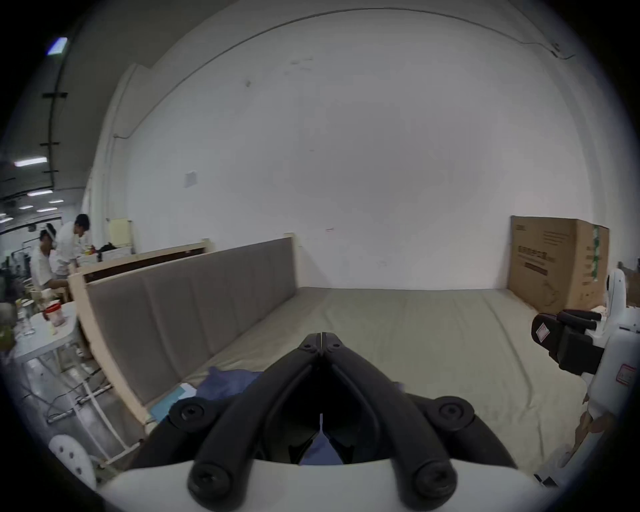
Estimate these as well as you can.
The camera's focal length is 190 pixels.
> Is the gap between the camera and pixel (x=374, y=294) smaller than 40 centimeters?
No.
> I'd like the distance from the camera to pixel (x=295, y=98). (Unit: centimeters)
106.8 centimeters.
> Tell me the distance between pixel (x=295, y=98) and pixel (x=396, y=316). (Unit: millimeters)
1551 millimeters.
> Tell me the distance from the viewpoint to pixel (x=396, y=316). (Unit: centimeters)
79.2 centimeters.
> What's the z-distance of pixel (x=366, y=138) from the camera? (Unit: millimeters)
1015 millimeters.
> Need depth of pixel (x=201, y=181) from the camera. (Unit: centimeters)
142.7 centimeters.
